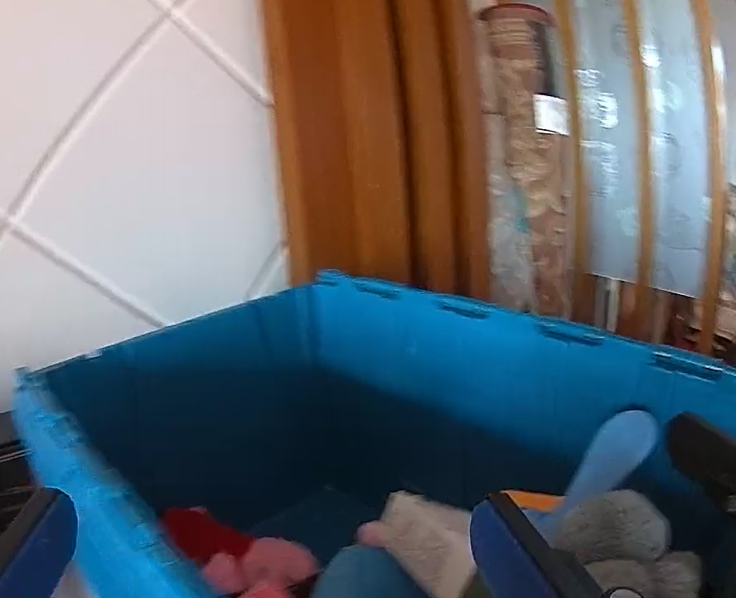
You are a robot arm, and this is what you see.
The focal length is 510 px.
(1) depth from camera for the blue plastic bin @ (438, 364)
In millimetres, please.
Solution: 542
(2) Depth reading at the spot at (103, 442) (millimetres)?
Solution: 480
